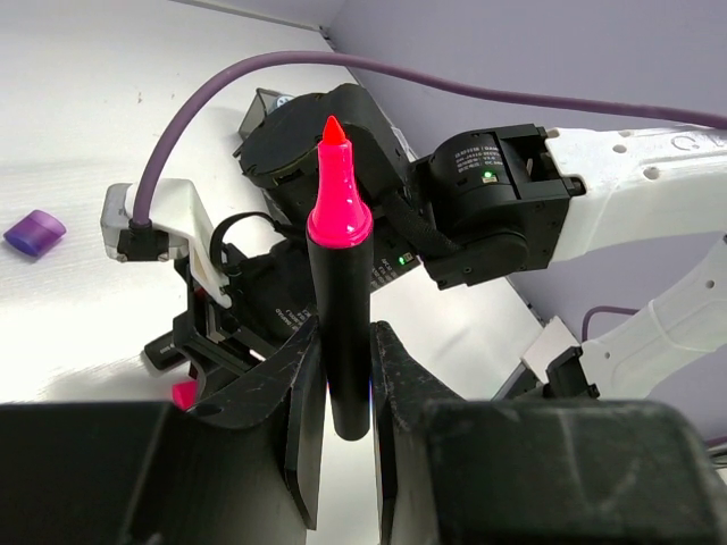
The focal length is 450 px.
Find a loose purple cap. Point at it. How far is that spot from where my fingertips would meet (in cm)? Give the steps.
Where the fingertips would meet: pixel (349, 327), depth ≈ 14.9 cm
Loose purple cap: pixel (34, 233), depth ≈ 32.7 cm
Forward = object depth - fingertip depth = 32.7 - 14.9 = 17.8 cm
Right of the fingertips ≈ -24.1 cm
Down from the fingertips ≈ -5.0 cm
Distance = √(forward² + right² + down²) = √(17.8² + (-24.1)² + (-5.0)²) = 30.4 cm
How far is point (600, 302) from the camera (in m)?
0.750
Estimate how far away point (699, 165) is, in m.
0.228
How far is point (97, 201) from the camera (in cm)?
38.7
